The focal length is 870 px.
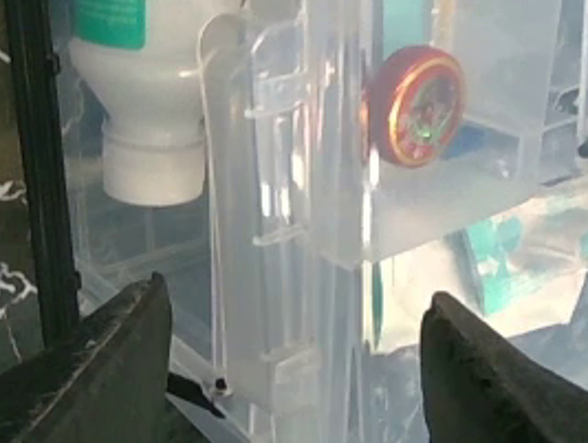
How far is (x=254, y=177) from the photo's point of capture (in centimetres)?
14.2

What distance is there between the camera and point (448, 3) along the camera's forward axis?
149 millimetres

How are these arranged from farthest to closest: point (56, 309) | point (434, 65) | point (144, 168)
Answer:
point (144, 168) → point (56, 309) → point (434, 65)

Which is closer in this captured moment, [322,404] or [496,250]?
[322,404]

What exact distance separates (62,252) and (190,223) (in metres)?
0.115

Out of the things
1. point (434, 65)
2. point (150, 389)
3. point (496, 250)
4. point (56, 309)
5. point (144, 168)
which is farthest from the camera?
point (144, 168)

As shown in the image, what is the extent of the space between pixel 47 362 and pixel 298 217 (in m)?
0.054

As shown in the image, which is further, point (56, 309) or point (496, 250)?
point (496, 250)

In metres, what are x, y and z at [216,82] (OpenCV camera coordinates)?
(-0.012, -0.023, 0.140)

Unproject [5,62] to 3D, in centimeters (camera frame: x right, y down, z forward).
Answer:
(-7.9, -4.3, 23.4)

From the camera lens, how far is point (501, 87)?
0.168 m

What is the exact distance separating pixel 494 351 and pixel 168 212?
0.190 metres

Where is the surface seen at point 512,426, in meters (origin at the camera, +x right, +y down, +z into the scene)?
(0.022, 0.020, 0.086)

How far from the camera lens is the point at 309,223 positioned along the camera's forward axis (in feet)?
0.485

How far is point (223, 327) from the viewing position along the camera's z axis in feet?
0.520

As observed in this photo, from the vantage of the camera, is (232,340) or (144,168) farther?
(144,168)

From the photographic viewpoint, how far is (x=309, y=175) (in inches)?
5.66

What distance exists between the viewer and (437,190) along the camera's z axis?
174mm

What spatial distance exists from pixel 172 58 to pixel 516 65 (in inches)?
3.43

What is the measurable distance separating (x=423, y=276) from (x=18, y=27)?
0.101 metres

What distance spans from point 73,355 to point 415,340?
106mm

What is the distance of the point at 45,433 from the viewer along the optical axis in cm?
8.4

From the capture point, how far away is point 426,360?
13.5cm
